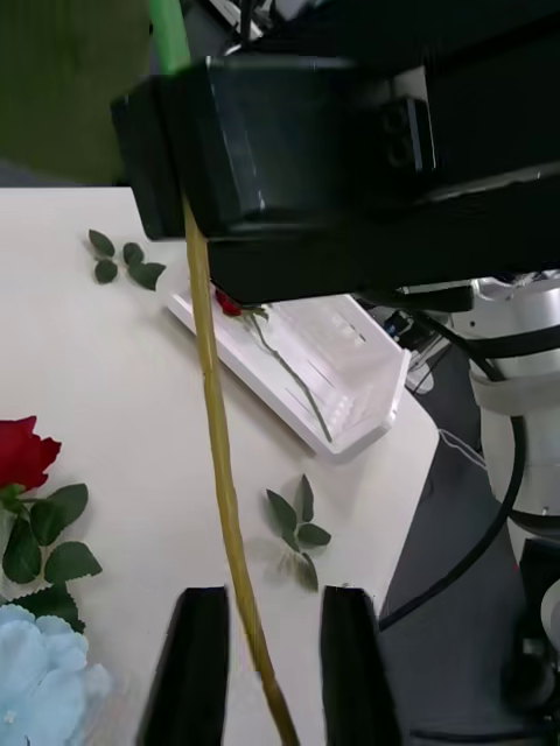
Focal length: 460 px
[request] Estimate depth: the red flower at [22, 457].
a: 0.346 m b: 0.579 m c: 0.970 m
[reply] a: 0.346 m
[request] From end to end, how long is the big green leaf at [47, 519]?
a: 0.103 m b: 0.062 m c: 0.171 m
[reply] b: 0.062 m
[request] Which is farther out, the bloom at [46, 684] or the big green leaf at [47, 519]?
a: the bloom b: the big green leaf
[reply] b: the big green leaf
